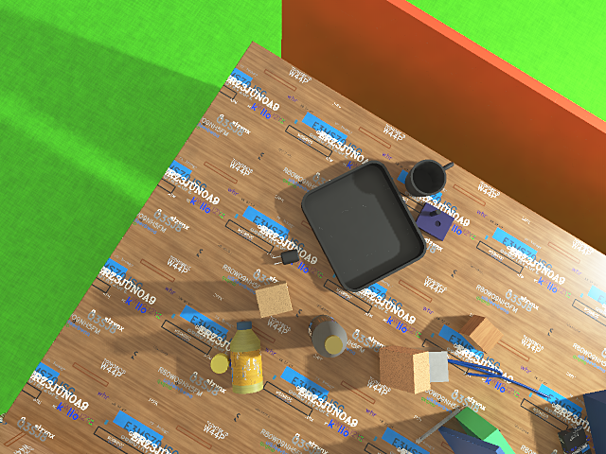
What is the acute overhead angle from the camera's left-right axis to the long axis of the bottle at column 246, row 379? approx. 86 degrees
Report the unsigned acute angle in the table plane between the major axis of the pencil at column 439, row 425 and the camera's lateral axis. approx. 35 degrees
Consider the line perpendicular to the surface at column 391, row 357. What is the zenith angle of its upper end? approx. 56 degrees
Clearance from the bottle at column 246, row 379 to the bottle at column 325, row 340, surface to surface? approx. 3.9 in
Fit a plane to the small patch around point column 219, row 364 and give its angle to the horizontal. approx. 0 degrees
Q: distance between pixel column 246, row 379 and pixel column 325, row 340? approx. 7.6 in
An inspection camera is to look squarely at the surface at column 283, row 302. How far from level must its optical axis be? approx. 90 degrees
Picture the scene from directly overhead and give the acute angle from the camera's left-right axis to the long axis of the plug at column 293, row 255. approx. 14 degrees
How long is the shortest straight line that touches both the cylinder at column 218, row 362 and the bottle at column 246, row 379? approx. 0.3 in
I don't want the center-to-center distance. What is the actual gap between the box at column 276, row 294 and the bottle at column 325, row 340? approx. 2.2 in
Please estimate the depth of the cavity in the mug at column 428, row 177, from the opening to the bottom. approx. 2.2 in
